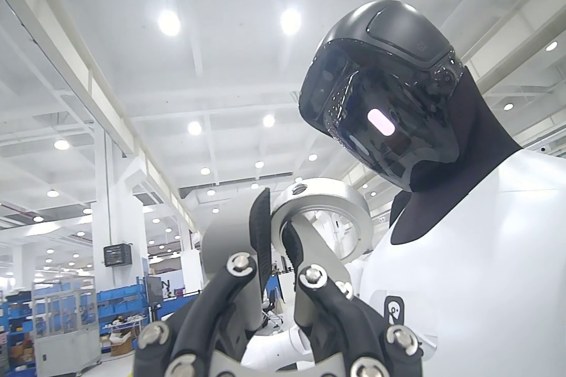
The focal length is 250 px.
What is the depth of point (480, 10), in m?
4.632
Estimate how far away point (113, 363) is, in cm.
510.5
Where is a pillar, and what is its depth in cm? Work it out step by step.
Location: (118, 221)
Edges: (91, 208), (142, 205)
Size in the image = sqrt((142 - 91)**2 + (208 - 205)**2) = 51 px
Real size ~ 125.2 cm
Depth = focal length * real size / size in the image = 250 * 125.2 / 51 = 613.7 cm
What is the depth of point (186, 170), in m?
8.008
